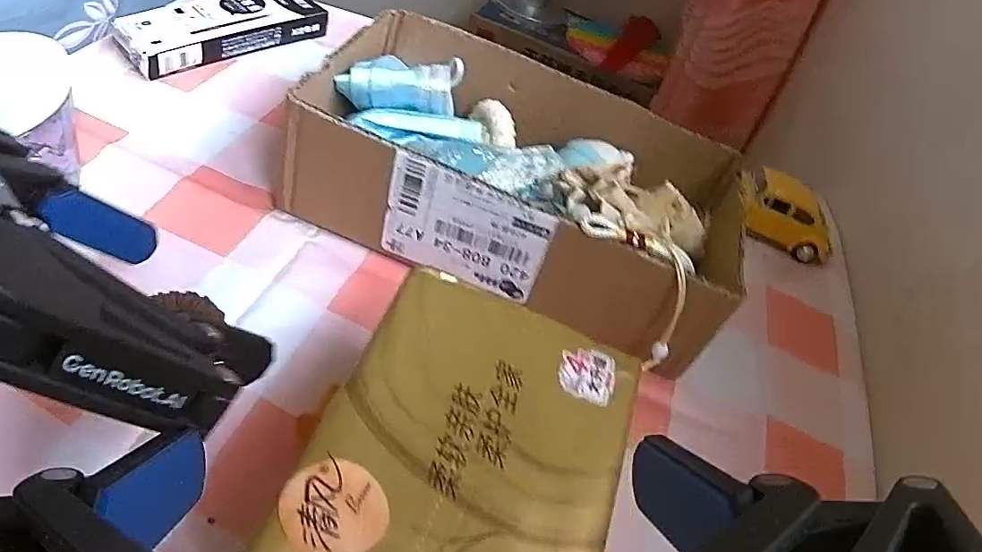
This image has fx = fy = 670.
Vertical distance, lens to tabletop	221 mm
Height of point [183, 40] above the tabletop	23 mm
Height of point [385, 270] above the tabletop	0 mm
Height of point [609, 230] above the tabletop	68 mm
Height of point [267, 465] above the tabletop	0 mm
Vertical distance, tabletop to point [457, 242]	30 mm
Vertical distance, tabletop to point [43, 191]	78 mm
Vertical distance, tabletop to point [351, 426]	59 mm
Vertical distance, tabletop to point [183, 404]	94 mm
